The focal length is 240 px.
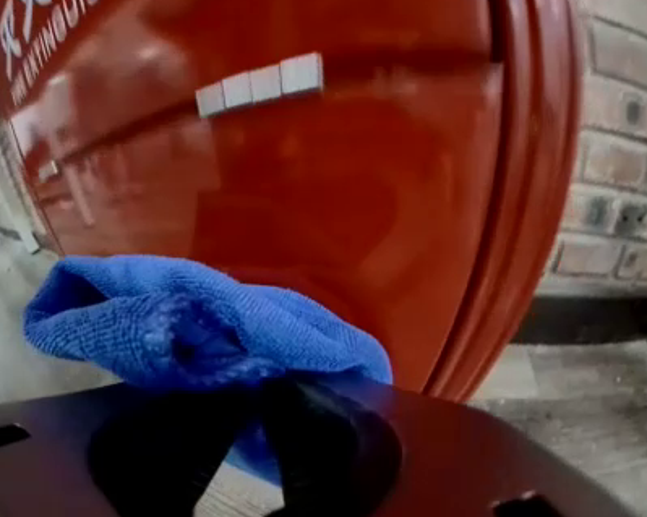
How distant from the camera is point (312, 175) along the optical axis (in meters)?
0.06

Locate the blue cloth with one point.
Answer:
[188,320]

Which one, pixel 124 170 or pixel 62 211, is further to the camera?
pixel 62 211

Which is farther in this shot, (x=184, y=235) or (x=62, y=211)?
(x=62, y=211)

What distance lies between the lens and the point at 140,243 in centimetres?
9.8

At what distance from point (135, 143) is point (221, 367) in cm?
8.8

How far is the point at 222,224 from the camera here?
0.257ft

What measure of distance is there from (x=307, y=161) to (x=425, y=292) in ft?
0.17

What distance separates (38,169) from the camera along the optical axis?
0.09 meters

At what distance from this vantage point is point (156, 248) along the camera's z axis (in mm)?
97

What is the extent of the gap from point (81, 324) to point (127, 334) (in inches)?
0.66

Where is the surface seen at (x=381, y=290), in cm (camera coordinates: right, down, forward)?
(1.8, 1.0, 7.8)

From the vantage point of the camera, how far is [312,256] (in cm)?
7.7

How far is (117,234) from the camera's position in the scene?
0.328ft

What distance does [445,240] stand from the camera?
0.07m

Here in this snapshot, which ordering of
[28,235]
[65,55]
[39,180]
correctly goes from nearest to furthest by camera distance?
[65,55] < [39,180] < [28,235]

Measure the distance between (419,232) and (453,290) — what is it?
0.073 ft

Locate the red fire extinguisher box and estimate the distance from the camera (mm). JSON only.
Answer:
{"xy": [295, 143], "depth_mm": 58}

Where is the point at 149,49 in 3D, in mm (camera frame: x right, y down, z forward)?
(-48, -64, 46)
